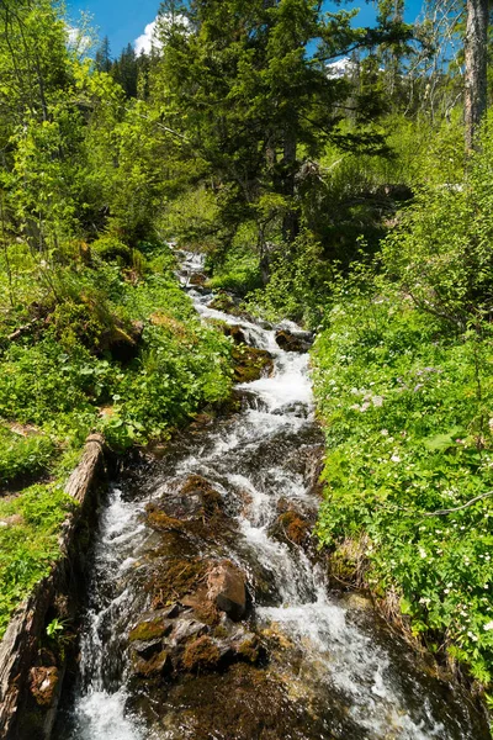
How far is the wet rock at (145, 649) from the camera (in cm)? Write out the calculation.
Edges: (132, 650), (162, 646)
True size ≈ 29.6 cm
Size in the image = sqrt((162 - 132)^2 + (650 - 646)^2) = 30 px
Focal length ≈ 420 px
Depth = focal length * true size / size in the image = 420 * 29.6 / 30 = 414.4 cm
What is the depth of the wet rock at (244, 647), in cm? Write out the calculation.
Edges: (247, 630), (247, 662)
True size ≈ 30.3 cm
Size in the image = 662 - 630 = 32 px
Depth = focal length * true size / size in the image = 420 * 30.3 / 32 = 397.7 cm
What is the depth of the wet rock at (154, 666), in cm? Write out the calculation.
Edges: (133, 671), (171, 660)
True size ≈ 36.1 cm
Size in the image = sqrt((171 - 133)^2 + (671 - 660)^2) = 40 px
Depth = focal length * true size / size in the image = 420 * 36.1 / 40 = 379.1 cm
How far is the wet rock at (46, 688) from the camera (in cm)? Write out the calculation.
Edges: (44, 666), (44, 706)
True size ≈ 32.2 cm
Size in the image = 706 - 666 = 40 px
Depth = focal length * true size / size in the image = 420 * 32.2 / 40 = 338.1 cm
